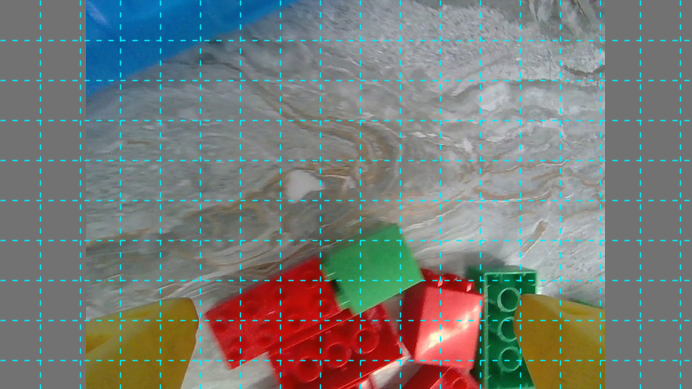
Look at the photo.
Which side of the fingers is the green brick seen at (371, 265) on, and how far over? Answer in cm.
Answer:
Right 0.9 centimeters
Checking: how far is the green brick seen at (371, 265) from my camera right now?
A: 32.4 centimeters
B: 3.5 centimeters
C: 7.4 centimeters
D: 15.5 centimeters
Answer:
D
